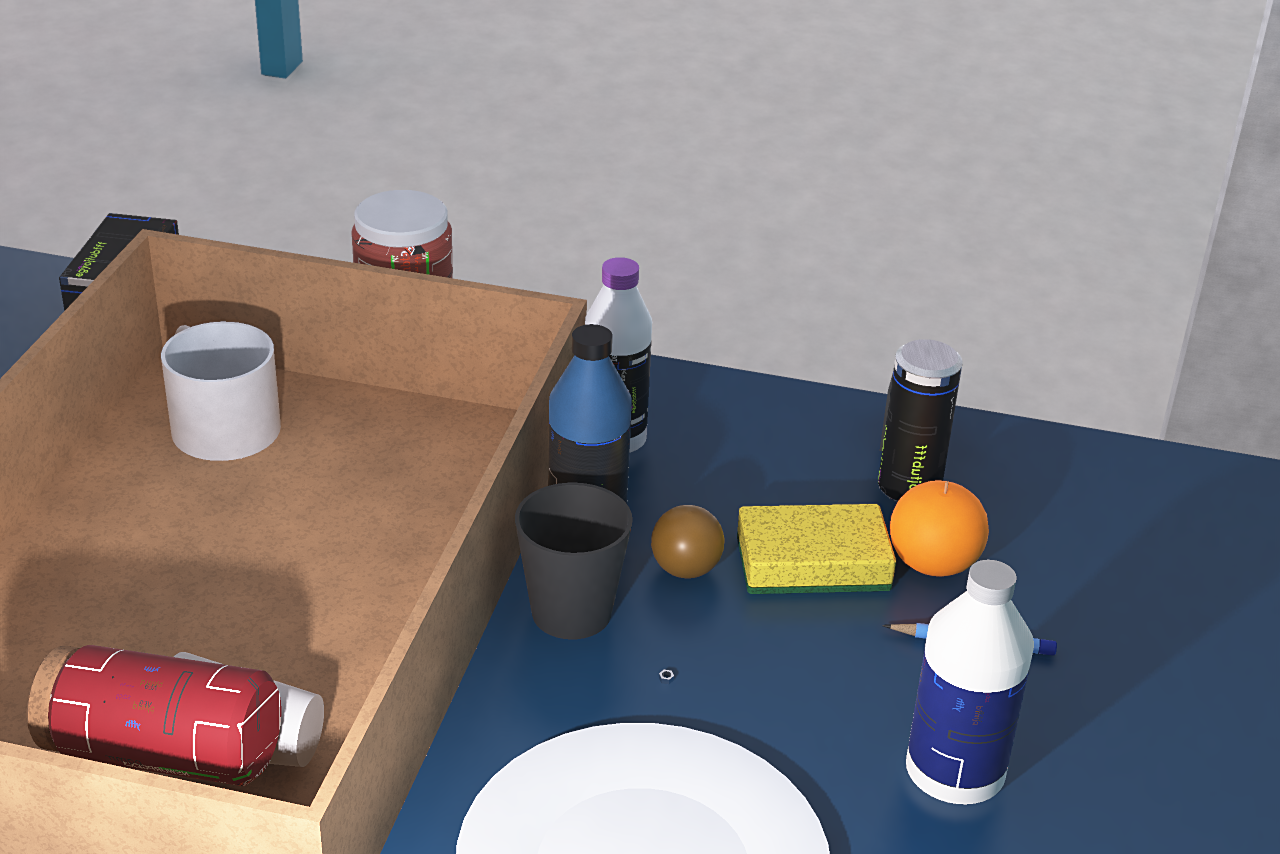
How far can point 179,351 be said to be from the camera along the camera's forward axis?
5.104 feet

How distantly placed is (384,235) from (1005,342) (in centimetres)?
154.1

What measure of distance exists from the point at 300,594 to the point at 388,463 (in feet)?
0.58

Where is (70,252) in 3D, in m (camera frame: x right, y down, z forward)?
(-0.927, -0.284, 3.020)

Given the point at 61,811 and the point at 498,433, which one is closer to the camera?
the point at 61,811

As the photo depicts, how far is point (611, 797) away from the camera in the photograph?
1.25 meters

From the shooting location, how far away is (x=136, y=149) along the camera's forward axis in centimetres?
332.0

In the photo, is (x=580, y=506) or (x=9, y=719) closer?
(x=9, y=719)

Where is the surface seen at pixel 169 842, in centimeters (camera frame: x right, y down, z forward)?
(-28.2, 24.9, 111.1)

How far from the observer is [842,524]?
1.46m

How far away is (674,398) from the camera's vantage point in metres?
1.65

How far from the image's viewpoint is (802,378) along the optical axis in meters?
2.80

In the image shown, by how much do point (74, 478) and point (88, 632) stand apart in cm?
19.3

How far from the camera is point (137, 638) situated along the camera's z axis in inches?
53.53

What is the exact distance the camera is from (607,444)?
139.6 cm

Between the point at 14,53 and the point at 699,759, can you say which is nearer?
the point at 699,759

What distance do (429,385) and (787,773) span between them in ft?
1.73
